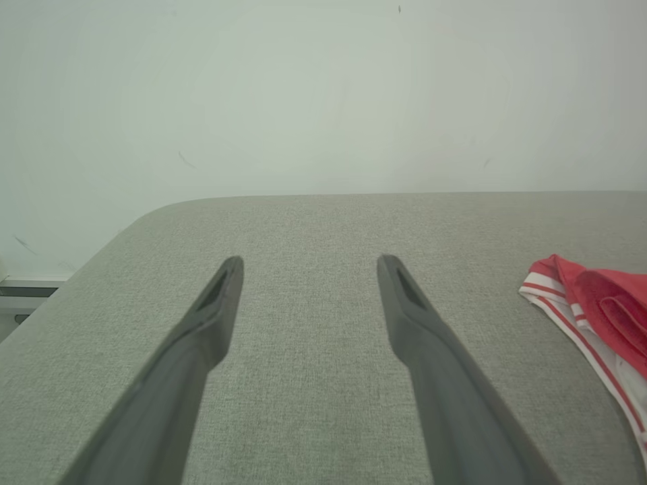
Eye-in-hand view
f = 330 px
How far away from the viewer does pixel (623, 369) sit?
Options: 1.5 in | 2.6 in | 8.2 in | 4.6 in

8.2 in

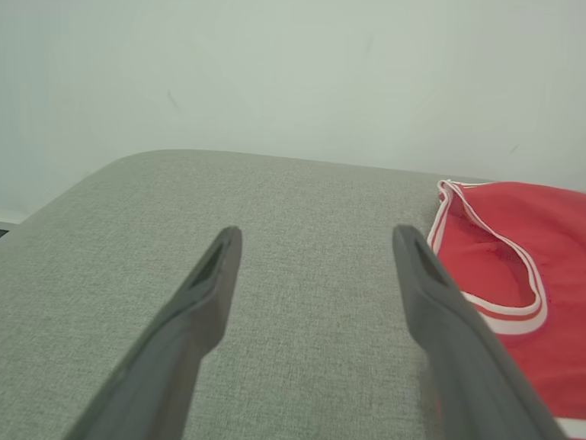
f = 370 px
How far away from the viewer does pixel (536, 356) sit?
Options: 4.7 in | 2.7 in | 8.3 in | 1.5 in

8.3 in

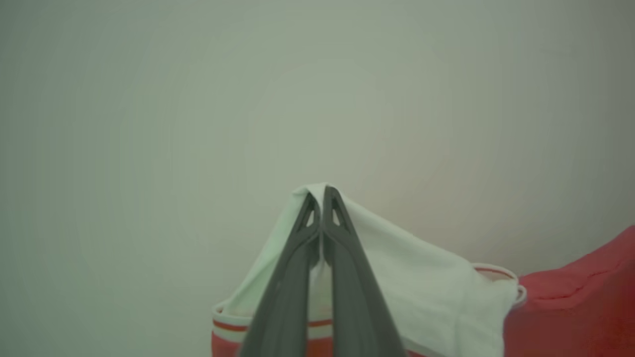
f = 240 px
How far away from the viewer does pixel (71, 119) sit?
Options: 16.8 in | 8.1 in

8.1 in

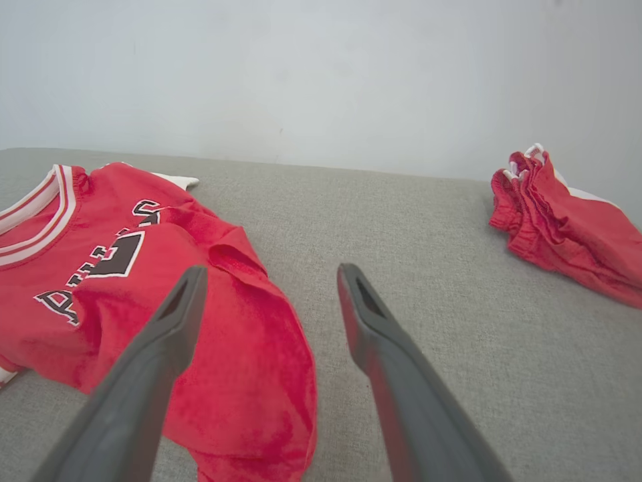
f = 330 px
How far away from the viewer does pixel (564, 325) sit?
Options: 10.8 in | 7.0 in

10.8 in

